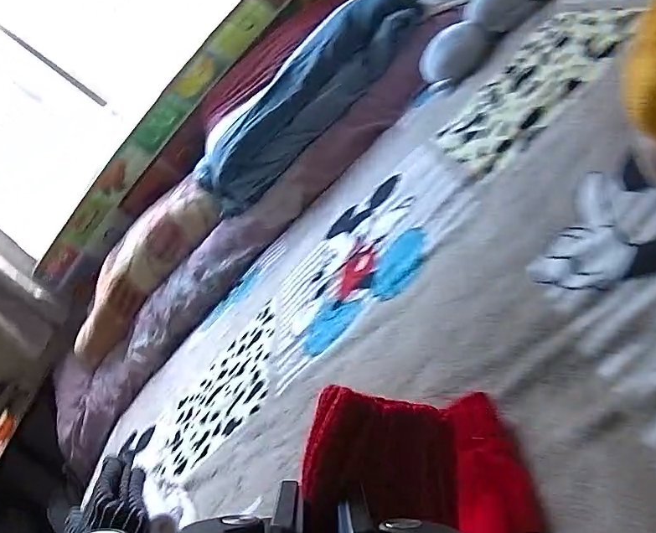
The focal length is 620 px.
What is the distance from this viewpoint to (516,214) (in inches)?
20.23

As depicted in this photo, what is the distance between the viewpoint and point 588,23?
66.3 cm

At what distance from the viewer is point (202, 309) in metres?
1.313

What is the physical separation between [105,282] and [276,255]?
578 millimetres

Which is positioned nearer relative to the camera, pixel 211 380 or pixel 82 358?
pixel 211 380

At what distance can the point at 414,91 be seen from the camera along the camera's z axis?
114.3cm

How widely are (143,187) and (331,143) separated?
0.734m

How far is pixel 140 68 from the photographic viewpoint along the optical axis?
173.2 cm

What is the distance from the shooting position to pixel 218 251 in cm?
131.4

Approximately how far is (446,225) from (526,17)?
487 millimetres

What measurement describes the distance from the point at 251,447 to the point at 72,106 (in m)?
1.490

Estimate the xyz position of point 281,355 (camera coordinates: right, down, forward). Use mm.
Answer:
(-57, 109, 758)

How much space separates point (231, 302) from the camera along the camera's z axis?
1205 millimetres

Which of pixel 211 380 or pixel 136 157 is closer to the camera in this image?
pixel 211 380

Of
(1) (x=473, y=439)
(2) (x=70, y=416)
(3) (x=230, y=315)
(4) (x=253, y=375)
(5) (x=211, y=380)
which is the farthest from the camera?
(2) (x=70, y=416)

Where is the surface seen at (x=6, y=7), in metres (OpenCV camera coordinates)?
(-0.978, -0.835, 1.634)

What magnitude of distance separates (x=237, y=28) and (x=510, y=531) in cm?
155.7

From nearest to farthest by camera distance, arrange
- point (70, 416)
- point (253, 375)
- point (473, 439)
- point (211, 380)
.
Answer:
point (473, 439) < point (253, 375) < point (211, 380) < point (70, 416)

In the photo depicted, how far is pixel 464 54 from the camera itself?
940 mm

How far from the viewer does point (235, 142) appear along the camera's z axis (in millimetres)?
1280

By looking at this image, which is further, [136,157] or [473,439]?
[136,157]

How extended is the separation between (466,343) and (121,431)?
1.066m

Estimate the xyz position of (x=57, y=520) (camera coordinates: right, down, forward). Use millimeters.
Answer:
(-900, 817, 1801)
